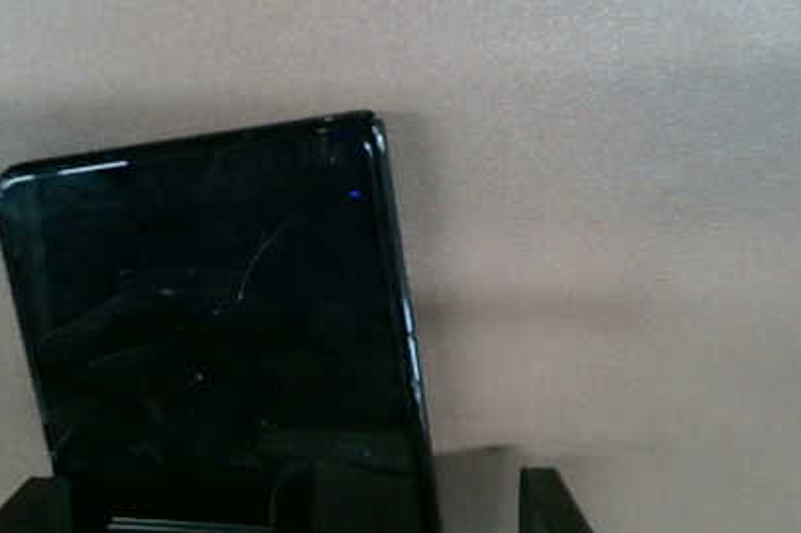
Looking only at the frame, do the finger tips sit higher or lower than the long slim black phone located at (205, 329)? lower
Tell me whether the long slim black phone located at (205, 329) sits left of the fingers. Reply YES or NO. YES
